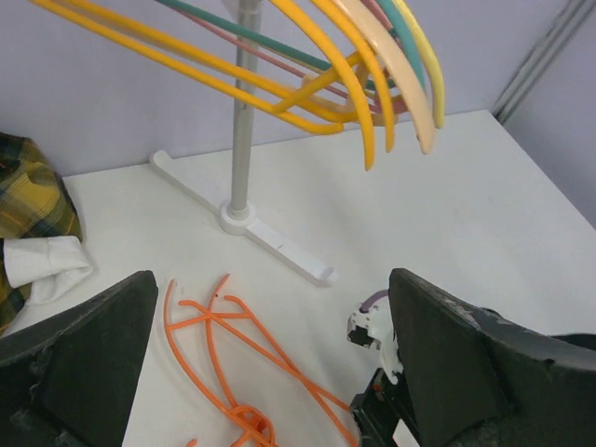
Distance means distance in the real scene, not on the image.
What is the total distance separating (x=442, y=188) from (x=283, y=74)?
0.369m

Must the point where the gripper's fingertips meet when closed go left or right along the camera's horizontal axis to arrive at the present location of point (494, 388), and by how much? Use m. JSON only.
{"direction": "right", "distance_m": 0.047}

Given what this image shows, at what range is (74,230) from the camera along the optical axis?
21.97 inches

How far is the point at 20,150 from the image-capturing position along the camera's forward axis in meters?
0.553

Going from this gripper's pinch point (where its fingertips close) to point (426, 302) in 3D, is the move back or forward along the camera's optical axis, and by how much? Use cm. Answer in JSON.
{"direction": "back", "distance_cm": 3.6}

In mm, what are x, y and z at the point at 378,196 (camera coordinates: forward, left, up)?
(741, -145, 48)

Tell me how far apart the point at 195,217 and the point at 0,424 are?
0.594 meters

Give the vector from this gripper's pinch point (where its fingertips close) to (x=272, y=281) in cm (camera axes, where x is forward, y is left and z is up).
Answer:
(45.5, 3.0, -6.8)

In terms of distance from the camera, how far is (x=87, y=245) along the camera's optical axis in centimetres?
58.0

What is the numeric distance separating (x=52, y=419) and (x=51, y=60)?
1.835 feet

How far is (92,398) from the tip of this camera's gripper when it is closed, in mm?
72

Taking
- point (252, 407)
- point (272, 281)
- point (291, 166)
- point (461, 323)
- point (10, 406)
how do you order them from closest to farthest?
point (10, 406)
point (461, 323)
point (252, 407)
point (272, 281)
point (291, 166)

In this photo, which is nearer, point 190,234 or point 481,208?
point 190,234

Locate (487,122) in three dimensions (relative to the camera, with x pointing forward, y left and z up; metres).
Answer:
(0.930, -0.427, 0.229)

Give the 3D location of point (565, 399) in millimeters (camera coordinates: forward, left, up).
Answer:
(60, -39, -26)

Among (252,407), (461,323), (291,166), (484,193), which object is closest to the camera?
(461,323)

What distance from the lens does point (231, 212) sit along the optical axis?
2.045ft

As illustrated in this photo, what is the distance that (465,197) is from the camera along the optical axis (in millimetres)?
779

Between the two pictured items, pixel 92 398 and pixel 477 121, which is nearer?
pixel 92 398

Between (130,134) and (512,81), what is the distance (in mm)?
812

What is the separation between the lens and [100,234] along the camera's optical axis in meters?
0.595

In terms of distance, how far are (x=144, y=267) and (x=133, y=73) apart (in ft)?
0.915

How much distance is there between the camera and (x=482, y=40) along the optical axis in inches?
30.52

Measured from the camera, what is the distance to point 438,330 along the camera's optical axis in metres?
0.105

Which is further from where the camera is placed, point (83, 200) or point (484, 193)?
point (484, 193)

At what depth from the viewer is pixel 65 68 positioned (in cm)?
51.3

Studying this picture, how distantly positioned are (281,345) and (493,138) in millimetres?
670
